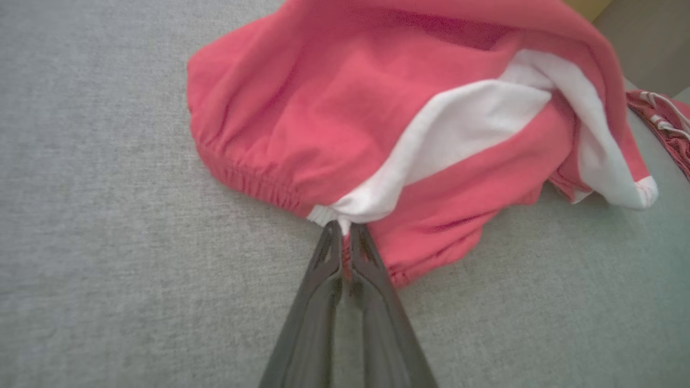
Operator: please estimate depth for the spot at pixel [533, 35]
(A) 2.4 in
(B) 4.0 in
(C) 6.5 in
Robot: B
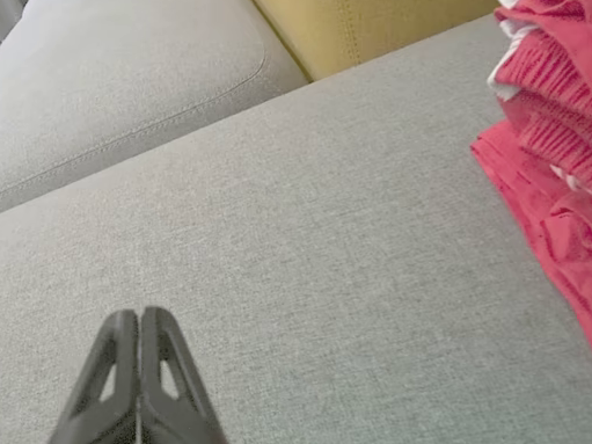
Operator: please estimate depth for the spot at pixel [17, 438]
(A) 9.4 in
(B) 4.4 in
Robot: A
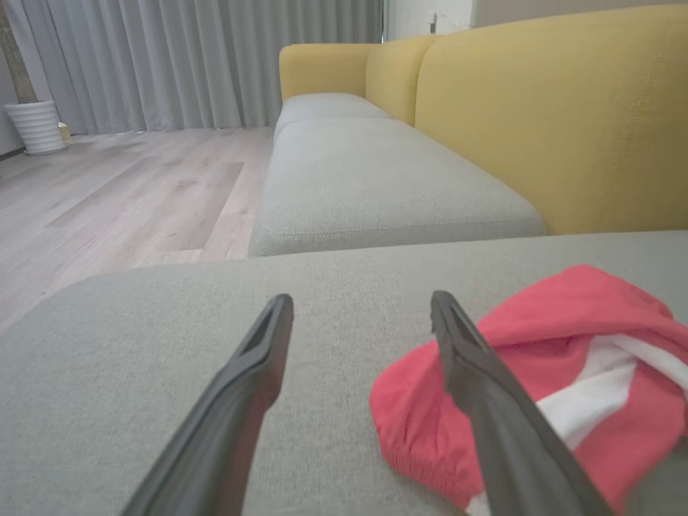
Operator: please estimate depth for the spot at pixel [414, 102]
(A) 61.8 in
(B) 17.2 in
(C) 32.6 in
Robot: A
